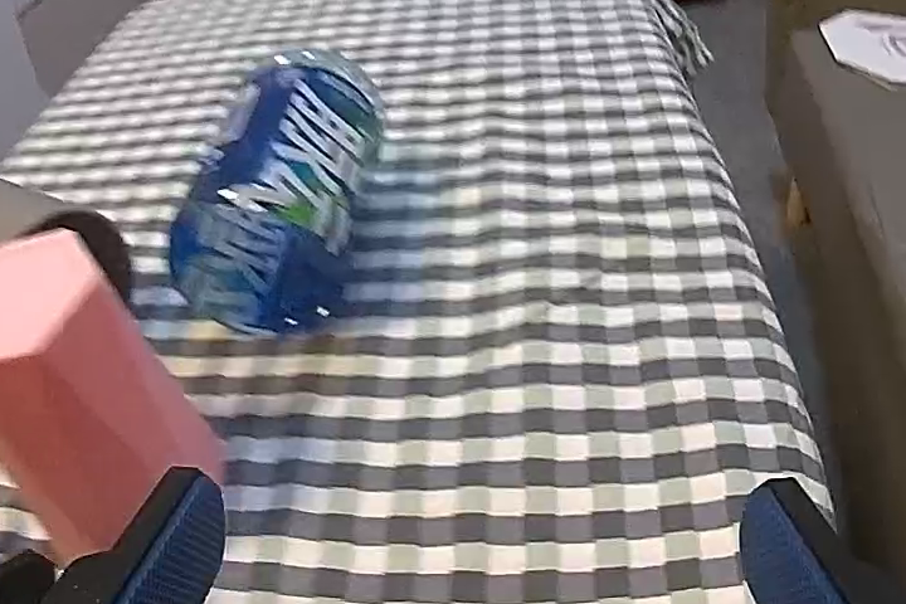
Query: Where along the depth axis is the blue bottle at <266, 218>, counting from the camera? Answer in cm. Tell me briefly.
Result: From the lens, the blue bottle at <266, 218> is about 24.5cm away.
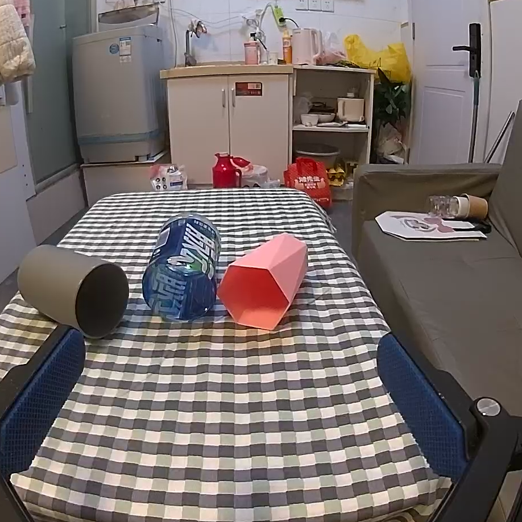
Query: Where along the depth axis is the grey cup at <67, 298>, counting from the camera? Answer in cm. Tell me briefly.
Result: From the lens, the grey cup at <67, 298> is about 26.4cm away.
